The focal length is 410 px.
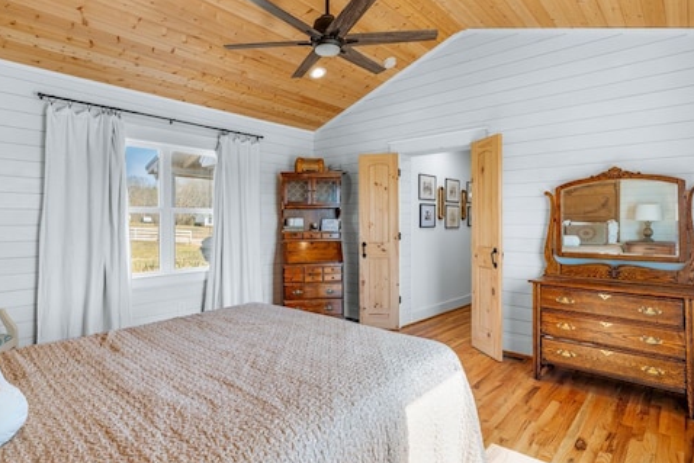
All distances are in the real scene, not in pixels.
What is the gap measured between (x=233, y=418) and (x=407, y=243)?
392 cm

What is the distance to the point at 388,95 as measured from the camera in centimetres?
474

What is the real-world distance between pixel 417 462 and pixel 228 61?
3.42 meters

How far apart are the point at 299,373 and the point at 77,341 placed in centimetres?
124

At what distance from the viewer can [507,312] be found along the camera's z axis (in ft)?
13.0

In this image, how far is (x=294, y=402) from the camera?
1292mm

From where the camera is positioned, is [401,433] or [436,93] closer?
[401,433]

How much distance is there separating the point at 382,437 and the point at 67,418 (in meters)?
0.97

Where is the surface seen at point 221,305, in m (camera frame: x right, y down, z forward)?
(-1.34, 0.78, 4.25)

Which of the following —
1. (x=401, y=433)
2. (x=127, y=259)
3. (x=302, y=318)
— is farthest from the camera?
(x=127, y=259)

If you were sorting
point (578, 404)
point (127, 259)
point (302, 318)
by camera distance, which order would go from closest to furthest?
point (302, 318) → point (578, 404) → point (127, 259)

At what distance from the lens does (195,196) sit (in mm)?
4333

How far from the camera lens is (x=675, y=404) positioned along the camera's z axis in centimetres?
291

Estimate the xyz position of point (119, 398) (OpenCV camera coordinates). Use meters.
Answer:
(-0.77, 0.56, 1.34)

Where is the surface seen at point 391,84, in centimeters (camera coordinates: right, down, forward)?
(50, -170, 471)

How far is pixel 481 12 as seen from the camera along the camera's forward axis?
3.50 meters

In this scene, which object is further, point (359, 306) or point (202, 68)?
point (359, 306)

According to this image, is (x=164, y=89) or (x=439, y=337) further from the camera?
(x=439, y=337)

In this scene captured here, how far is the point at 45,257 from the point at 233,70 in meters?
2.26

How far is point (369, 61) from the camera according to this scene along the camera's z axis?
2700mm

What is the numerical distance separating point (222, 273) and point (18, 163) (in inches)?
79.3

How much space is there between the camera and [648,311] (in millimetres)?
2843

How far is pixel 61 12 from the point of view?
2667 millimetres
